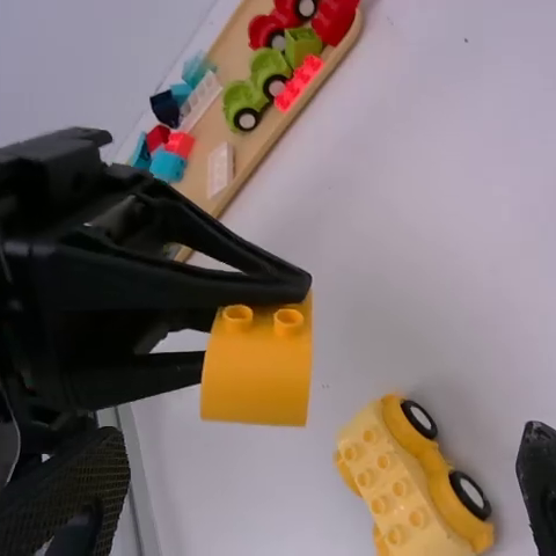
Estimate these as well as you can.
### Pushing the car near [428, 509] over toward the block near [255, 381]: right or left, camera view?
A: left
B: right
A

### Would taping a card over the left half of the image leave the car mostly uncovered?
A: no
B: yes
B

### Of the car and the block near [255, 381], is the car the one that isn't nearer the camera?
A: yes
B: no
A

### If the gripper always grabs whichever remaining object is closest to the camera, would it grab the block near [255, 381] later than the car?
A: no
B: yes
A

